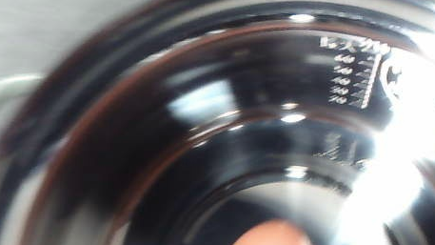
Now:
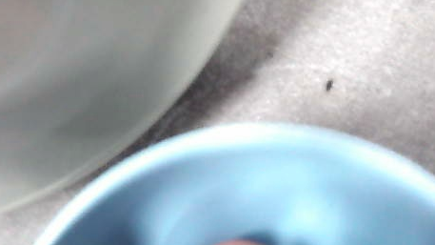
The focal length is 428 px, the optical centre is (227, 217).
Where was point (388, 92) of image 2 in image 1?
out of view
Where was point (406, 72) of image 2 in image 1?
out of view
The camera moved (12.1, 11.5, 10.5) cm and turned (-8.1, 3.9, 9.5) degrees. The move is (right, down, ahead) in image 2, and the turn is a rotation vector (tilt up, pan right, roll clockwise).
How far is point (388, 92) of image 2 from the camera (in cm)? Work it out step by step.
In image 1: out of view, so can't triangulate
Depth ~ 14.9 cm
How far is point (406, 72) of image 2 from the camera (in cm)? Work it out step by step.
In image 1: out of view, so can't triangulate
Depth ~ 14.9 cm
